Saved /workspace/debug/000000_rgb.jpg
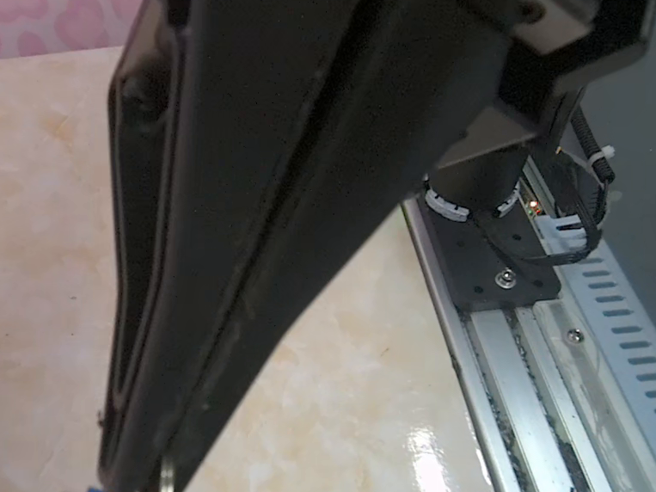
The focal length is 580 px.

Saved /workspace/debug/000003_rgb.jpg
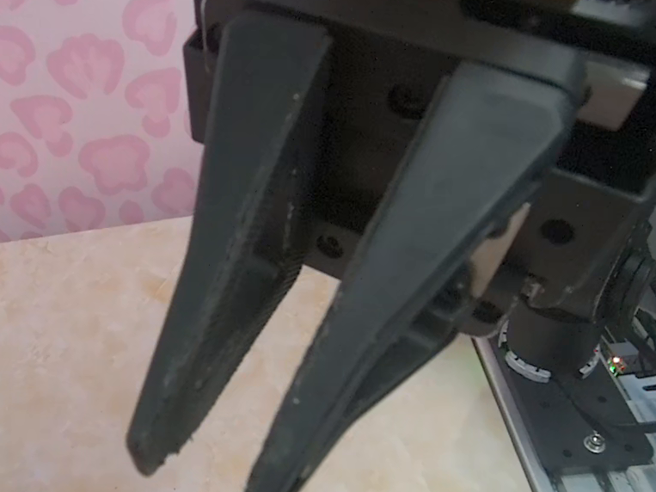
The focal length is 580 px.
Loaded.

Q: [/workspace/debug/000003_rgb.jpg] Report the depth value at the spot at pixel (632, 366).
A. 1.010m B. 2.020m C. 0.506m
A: C
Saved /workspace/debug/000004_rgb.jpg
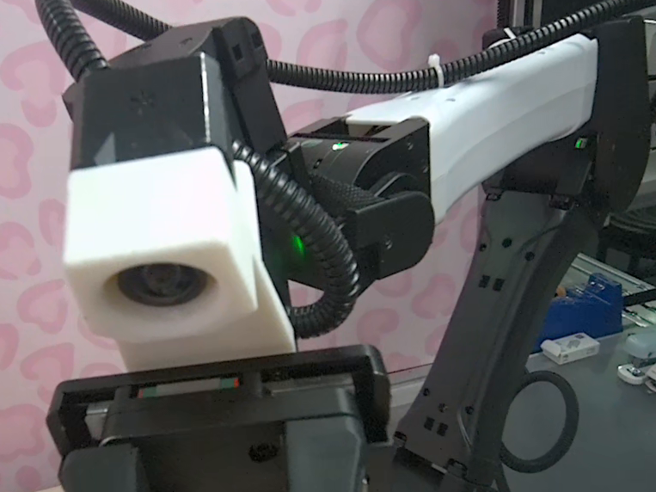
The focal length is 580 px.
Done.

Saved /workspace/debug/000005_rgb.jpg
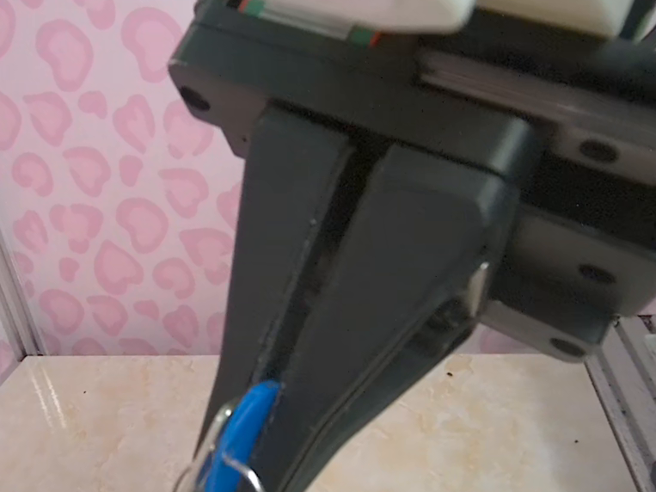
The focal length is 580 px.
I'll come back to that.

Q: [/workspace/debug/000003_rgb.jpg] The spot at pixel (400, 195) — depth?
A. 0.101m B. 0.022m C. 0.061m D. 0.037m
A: A
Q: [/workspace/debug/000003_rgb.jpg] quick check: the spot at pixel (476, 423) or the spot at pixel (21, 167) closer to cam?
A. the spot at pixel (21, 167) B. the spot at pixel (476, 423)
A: B
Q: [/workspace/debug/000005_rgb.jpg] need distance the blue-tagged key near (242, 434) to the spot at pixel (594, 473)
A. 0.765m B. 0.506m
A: B
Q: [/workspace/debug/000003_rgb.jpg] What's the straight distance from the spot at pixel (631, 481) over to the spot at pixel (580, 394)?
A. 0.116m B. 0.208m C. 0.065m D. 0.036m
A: C
